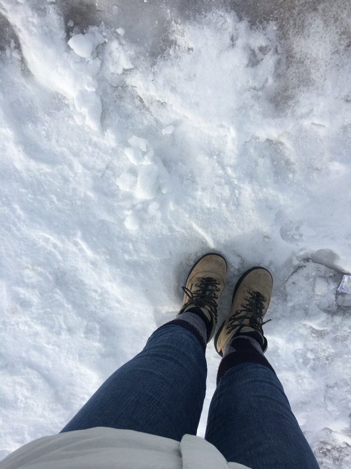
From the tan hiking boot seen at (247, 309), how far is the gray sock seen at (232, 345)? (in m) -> 0.13m
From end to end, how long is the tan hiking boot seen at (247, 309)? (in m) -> 0.28m
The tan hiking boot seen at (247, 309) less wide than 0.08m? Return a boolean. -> false
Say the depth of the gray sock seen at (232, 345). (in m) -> 0.94m
